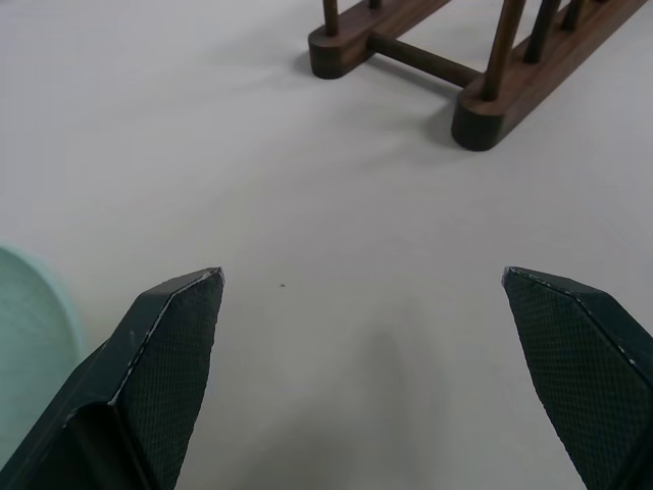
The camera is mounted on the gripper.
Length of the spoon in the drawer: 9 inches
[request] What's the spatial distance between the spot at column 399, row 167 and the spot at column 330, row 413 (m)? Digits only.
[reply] 0.117
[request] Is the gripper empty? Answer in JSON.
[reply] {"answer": "yes"}
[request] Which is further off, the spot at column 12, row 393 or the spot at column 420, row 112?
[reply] spot at column 420, row 112
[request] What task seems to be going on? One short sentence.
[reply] A robot gripper seems to be putting a plate in a rack or taking one out, though it isn't holding anything yet.
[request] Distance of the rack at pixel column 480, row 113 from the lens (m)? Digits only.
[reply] 0.184
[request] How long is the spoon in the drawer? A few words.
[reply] 9 inches
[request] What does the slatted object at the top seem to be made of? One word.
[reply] Wood
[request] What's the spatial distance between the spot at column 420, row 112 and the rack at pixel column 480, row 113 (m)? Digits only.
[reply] 0.036
